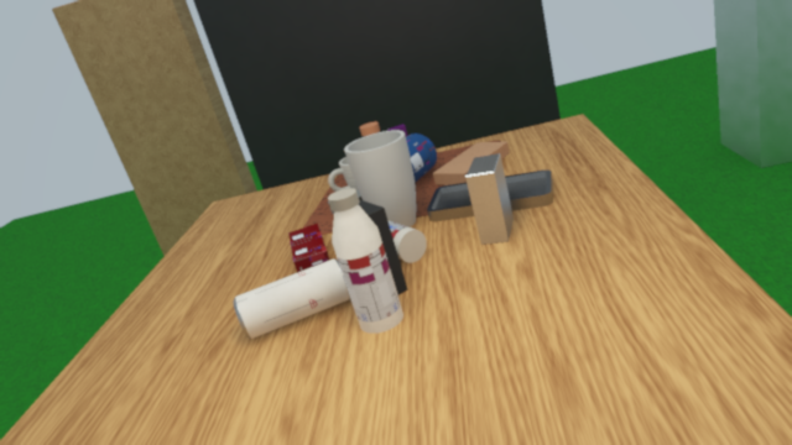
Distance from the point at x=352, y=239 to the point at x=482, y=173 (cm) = 21.1 cm
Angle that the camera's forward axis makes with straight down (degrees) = 68°
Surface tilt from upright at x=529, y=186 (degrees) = 89°
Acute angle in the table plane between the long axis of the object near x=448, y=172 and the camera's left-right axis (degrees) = 51°
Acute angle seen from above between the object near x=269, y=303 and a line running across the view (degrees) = 19°
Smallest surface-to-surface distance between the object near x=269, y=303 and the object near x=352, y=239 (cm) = 3.3 cm
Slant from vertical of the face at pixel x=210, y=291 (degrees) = 90°
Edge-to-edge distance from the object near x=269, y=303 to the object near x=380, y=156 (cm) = 14.4 cm
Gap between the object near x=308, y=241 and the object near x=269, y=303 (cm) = 4.1 cm
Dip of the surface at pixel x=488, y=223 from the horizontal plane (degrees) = 90°
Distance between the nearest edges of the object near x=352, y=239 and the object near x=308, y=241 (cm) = 12.6 cm
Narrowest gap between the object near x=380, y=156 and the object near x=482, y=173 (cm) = 10.3 cm
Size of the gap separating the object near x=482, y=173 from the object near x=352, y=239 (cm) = 15.8 cm
